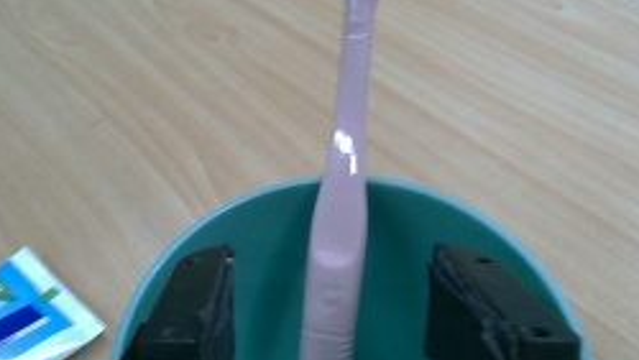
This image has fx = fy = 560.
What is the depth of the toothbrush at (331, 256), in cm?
12.0
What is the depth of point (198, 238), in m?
0.105
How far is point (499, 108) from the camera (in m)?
0.277
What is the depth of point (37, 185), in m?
0.270
